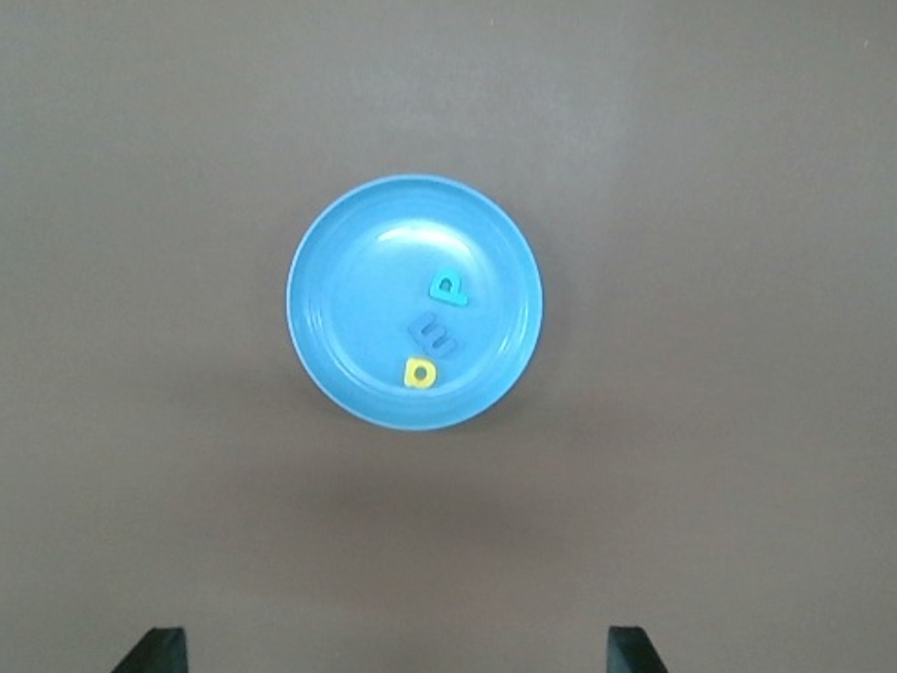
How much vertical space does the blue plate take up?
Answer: 2.3 centimetres
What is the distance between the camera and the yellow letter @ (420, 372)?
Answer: 57.5 centimetres
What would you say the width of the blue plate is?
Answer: 19.5 centimetres
